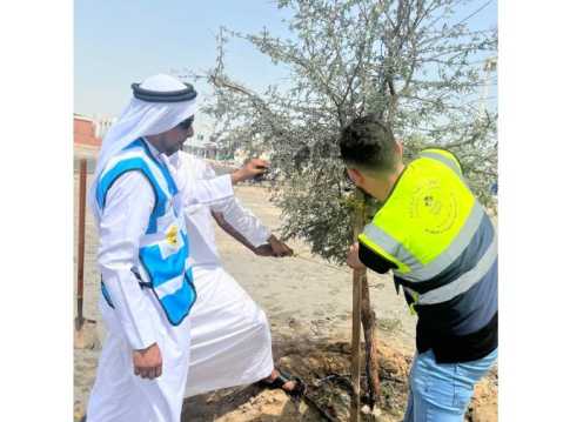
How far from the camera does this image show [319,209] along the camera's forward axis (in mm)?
2874

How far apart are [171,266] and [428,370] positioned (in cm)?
123

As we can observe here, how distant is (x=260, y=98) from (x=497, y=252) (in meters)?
1.41

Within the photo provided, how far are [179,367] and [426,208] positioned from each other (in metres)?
1.39

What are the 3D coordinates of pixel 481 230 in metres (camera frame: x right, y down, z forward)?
(0.84, 0.08, 2.19)

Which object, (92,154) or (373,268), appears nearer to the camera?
(373,268)

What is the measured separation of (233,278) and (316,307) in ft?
3.48

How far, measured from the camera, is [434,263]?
206cm

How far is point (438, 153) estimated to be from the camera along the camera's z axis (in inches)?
94.6

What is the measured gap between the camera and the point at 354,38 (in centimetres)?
267

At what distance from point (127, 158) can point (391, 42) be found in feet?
4.57

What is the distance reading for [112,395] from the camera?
251 centimetres

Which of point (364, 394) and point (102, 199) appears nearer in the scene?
point (102, 199)

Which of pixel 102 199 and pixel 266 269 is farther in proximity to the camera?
pixel 266 269

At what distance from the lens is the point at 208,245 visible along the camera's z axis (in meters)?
2.70

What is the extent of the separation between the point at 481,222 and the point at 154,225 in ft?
4.62

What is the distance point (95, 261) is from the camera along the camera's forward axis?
2.53 m

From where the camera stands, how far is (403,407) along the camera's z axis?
313 centimetres

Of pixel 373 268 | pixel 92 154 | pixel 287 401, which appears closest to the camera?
pixel 373 268

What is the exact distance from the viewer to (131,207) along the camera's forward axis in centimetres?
226

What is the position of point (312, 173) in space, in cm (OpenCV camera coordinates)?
(16, -20, 278)

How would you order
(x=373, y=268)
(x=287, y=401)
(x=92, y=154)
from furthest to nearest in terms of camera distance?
(x=287, y=401), (x=92, y=154), (x=373, y=268)

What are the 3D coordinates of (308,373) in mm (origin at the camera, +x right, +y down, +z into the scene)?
(168, 1007, 3275)
